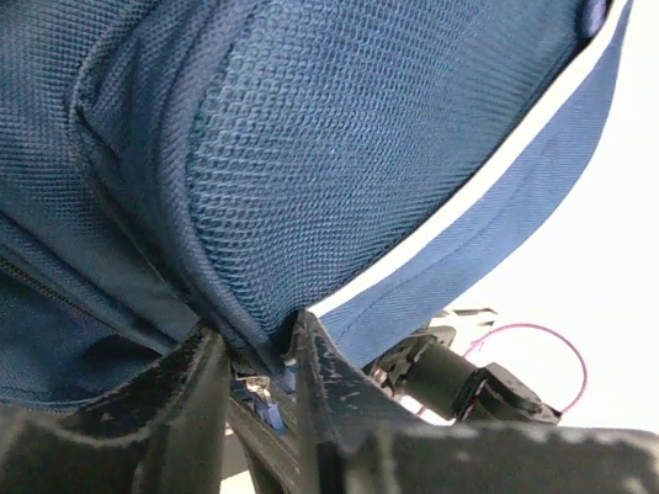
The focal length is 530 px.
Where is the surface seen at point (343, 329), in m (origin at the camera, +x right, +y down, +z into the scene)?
(0.004, 0.024, 0.158)

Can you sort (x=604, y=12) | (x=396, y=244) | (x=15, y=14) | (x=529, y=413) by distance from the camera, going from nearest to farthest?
(x=15, y=14), (x=396, y=244), (x=604, y=12), (x=529, y=413)

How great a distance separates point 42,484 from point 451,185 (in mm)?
151

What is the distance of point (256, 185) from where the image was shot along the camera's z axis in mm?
110

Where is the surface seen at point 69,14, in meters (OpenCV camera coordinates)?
(-0.046, -0.042, 0.091)

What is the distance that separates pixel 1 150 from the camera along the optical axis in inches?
3.60

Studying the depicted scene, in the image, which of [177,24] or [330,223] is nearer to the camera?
[177,24]

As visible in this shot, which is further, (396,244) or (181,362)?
(396,244)

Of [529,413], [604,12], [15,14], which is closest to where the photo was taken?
[15,14]

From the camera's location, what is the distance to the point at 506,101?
0.547ft

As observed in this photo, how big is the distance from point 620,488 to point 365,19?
0.333 ft

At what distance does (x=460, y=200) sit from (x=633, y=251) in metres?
0.65

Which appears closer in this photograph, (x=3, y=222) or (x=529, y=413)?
(x=3, y=222)

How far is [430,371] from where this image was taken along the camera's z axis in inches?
20.50

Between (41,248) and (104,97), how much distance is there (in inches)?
1.46

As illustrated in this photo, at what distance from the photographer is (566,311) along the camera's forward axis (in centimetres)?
74.8

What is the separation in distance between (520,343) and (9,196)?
0.77 meters

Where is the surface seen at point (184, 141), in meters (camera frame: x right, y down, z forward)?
(-0.027, -0.020, 0.096)

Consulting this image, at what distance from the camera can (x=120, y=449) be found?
0.136ft

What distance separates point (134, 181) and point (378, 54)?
0.06 metres

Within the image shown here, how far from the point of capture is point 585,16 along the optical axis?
0.578ft

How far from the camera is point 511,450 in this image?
0.03m

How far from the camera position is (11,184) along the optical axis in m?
0.10
